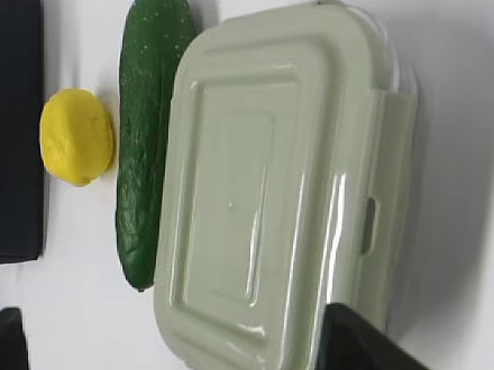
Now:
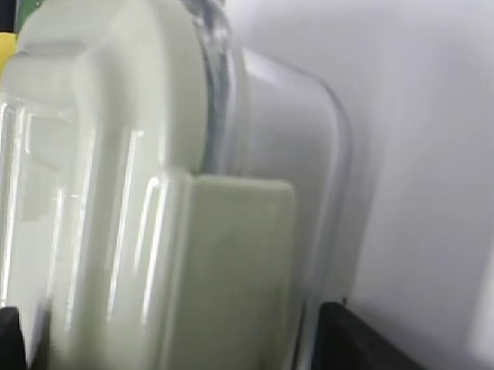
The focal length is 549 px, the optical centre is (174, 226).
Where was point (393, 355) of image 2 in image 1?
on the gripper
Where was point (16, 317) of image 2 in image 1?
on the gripper
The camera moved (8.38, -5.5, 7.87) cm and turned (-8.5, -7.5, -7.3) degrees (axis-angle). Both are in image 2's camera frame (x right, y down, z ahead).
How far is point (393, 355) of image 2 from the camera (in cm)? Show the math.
In image 1: it moves with the camera, so can't triangulate
Depth by eye ≈ 9.5 cm
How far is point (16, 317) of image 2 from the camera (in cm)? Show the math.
In image 1: it moves with the camera, so can't triangulate
Depth by eye ≈ 11.2 cm
